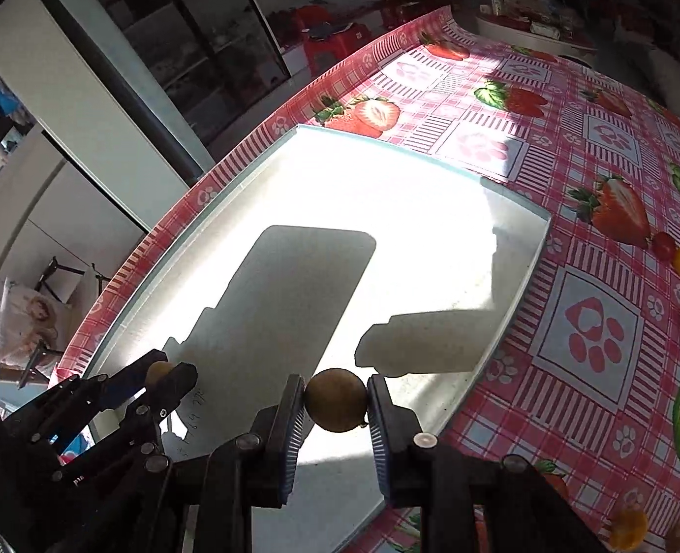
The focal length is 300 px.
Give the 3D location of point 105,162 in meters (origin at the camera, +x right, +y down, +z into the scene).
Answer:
(-0.900, -0.476, 0.853)

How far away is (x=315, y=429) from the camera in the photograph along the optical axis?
141mm

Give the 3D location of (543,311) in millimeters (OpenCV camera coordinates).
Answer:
(116, 17, 143)

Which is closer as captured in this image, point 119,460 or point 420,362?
point 119,460

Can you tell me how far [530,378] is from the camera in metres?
0.128

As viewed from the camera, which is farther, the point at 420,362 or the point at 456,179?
the point at 456,179

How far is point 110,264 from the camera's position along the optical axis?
1.111 metres

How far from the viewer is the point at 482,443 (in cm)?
11.9

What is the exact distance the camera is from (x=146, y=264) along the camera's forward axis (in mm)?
204

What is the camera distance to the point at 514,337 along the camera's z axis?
0.465 feet

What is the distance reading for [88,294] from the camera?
0.964 m

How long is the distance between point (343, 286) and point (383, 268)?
0.087 ft

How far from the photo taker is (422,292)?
16.6 centimetres

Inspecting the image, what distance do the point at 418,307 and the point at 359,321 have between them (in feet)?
0.111

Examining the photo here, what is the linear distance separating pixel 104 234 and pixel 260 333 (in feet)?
4.352

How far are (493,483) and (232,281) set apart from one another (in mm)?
194

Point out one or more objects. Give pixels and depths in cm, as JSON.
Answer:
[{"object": "red-and-pink checked cloth", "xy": [587, 317], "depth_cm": 13.2}]

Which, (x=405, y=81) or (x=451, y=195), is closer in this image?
(x=451, y=195)
